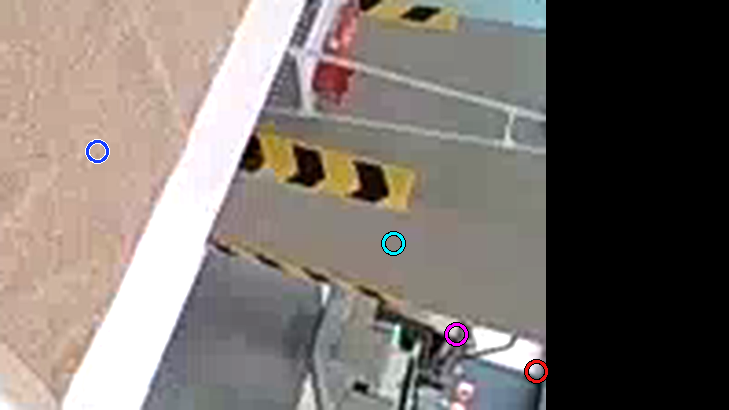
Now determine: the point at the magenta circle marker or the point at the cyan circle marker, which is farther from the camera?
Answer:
point at the magenta circle marker
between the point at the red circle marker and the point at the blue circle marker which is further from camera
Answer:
point at the red circle marker
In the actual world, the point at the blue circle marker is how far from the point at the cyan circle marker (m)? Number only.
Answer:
2.25
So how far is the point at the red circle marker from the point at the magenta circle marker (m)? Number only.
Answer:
2.87
